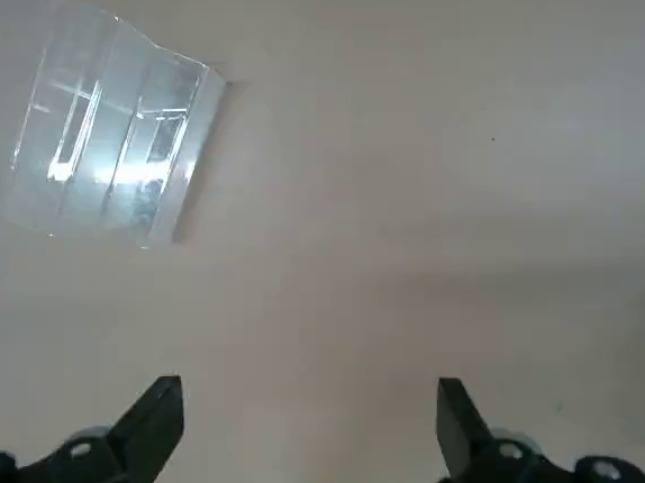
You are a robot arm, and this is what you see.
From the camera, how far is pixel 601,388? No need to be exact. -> Roughly 24 inches.
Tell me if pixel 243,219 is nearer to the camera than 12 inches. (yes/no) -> No.
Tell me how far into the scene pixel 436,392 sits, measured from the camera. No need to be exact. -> Roughly 24 inches.
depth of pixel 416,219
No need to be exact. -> Roughly 23 inches.
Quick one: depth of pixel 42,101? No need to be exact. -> Roughly 23 inches.
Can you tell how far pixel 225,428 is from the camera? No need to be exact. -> Roughly 25 inches.
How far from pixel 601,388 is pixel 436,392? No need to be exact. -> Roughly 9 inches.
